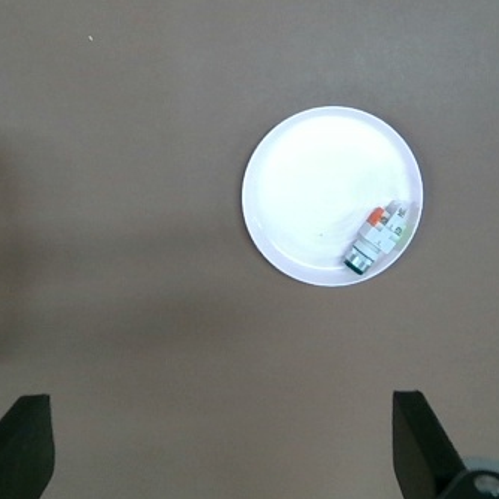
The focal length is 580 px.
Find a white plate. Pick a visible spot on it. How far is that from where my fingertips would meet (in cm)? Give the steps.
Where the fingertips would meet: pixel (222, 404), depth ~ 16.4 cm
White plate: pixel (332, 165), depth ~ 60.1 cm
Forward = object depth - fingertip depth = 60.1 - 16.4 = 43.7 cm
Right of the fingertips ~ 8.5 cm
Down from the fingertips ~ -8.9 cm
Total distance = sqrt(forward**2 + right**2 + down**2) = sqrt(43.7**2 + 8.5**2 + (-8.9)**2) = 45.4 cm
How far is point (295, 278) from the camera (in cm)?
61.2
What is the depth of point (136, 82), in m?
0.599
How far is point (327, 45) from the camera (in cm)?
59.5
